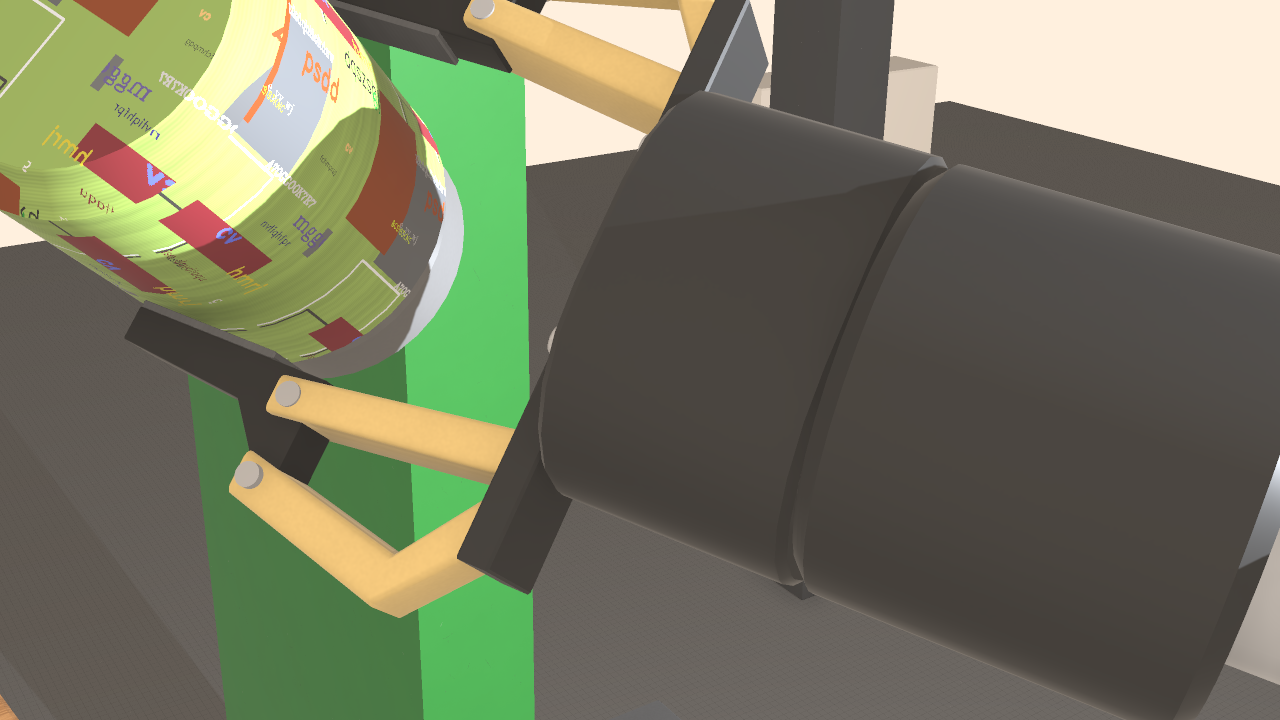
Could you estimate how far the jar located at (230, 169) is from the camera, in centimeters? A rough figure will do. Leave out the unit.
23
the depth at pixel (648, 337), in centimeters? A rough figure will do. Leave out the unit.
21
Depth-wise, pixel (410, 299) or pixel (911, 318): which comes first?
pixel (911, 318)
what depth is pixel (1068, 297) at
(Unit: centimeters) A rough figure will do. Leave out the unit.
19
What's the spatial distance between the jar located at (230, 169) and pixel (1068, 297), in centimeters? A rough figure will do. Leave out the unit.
13
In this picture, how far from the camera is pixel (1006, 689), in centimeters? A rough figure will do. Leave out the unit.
225
